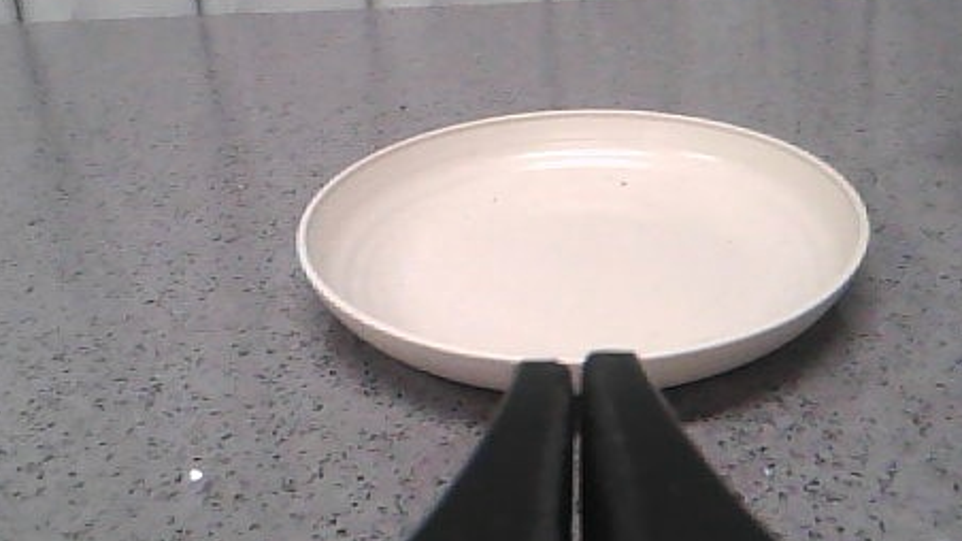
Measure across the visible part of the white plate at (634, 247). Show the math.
Actual size ≈ 18.6 cm
Edge pixels: (298, 252), (865, 244)
Apparent size = √((865 − 298)² + (252 − 244)²) = 567 px
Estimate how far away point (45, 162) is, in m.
0.503
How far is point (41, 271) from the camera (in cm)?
40.1
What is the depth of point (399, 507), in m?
0.274
